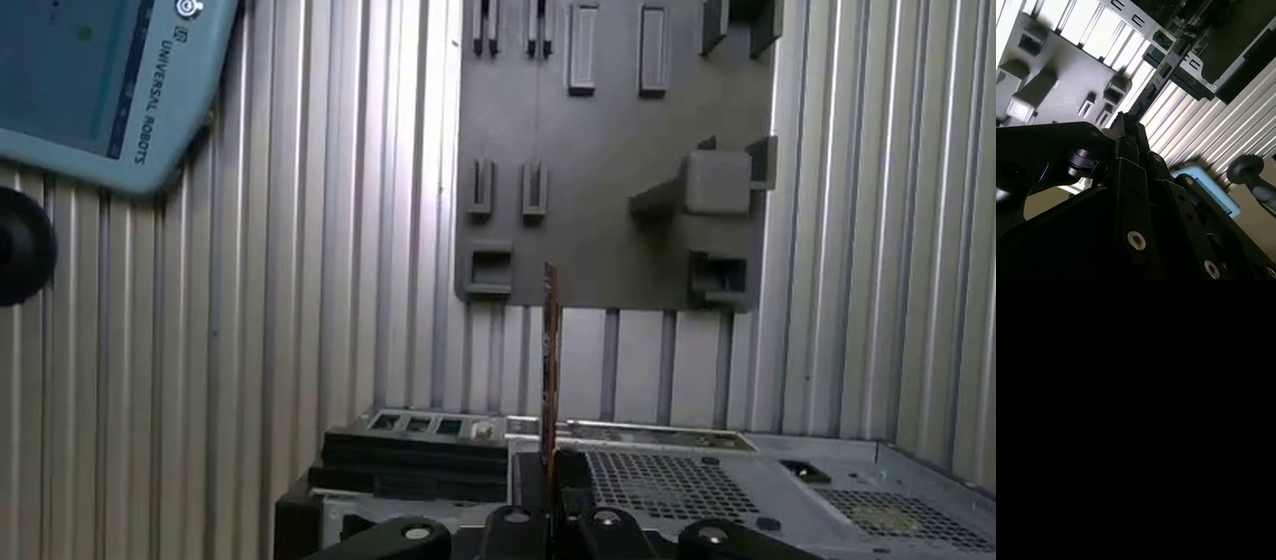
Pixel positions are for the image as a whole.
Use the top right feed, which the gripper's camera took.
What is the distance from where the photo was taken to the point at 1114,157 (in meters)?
0.108

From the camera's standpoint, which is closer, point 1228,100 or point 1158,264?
point 1158,264

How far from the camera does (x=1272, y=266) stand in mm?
85

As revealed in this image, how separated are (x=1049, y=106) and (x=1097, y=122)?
94 mm

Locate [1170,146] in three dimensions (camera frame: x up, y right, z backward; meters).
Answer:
(-0.013, 0.071, -0.483)

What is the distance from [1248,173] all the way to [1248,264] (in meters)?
0.474

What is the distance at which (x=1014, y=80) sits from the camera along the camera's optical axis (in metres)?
0.381

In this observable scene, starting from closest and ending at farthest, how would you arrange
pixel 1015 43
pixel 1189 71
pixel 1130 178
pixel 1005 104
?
pixel 1130 178 < pixel 1189 71 < pixel 1015 43 < pixel 1005 104

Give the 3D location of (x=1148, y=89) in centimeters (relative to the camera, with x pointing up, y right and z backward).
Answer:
(3.5, 0.9, -15.9)

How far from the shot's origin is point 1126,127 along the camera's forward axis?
144 mm

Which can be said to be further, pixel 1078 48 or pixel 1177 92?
pixel 1177 92

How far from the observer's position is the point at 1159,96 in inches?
16.69

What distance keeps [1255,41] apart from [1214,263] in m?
0.227

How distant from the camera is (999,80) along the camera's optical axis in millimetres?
357

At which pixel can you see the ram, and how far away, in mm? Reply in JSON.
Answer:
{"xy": [1160, 73], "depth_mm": 156}

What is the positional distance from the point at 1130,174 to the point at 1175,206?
0.066 ft

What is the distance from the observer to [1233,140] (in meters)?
0.489

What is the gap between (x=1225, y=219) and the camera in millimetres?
98
